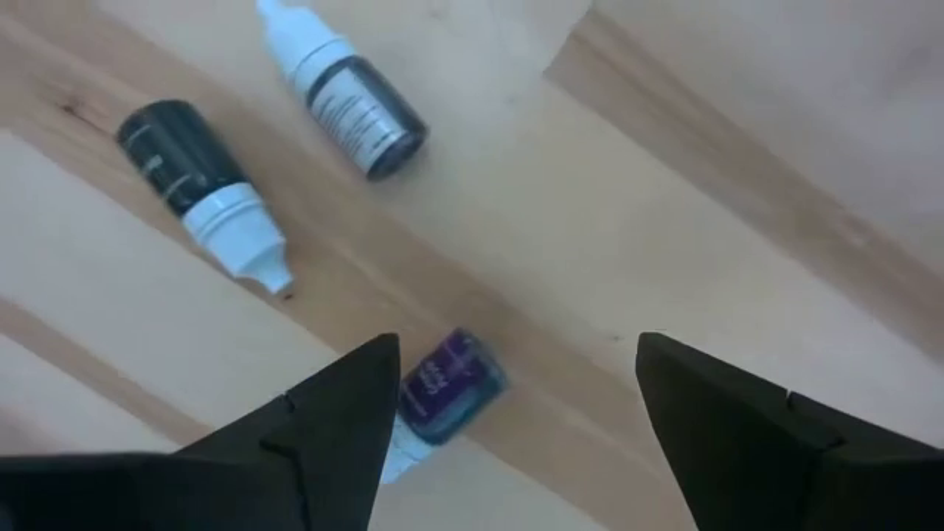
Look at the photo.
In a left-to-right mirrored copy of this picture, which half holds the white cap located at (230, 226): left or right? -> right
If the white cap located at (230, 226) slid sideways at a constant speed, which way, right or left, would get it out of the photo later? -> right
